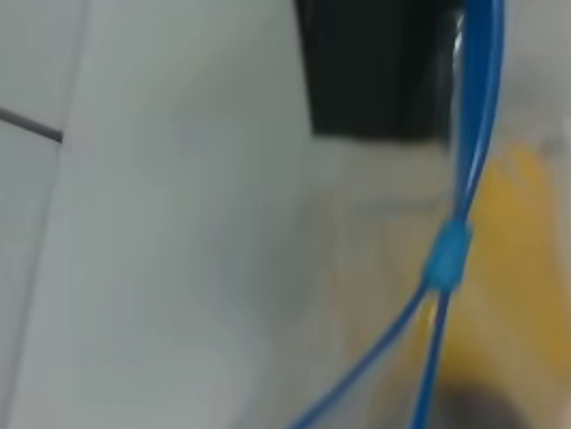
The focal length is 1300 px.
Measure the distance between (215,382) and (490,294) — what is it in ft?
0.446

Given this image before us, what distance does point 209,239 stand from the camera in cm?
53.5

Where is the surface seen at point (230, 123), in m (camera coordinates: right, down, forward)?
(-0.023, -0.038, 0.545)

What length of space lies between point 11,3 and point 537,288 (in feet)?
1.126

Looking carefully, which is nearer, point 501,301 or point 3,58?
point 501,301

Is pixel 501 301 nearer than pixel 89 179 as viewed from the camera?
Yes

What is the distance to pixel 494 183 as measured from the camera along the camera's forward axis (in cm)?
42.3

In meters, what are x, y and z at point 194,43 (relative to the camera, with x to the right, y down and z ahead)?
(-0.041, -0.077, 0.584)

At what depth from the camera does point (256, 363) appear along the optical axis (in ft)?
1.605

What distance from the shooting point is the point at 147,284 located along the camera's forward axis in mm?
561

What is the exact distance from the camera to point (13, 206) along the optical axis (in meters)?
0.638

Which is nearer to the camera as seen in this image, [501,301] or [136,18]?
[501,301]

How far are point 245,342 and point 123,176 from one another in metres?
0.136

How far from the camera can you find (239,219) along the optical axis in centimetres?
52.2

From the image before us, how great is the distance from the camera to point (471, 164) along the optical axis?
0.261m

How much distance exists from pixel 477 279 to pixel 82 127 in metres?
0.286

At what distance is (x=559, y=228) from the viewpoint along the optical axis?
0.399m

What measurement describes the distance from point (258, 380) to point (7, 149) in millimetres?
217

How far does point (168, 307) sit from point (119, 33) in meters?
0.166

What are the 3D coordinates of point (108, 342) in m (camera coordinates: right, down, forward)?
(-0.078, 0.056, 0.572)

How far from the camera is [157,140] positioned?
1.924ft
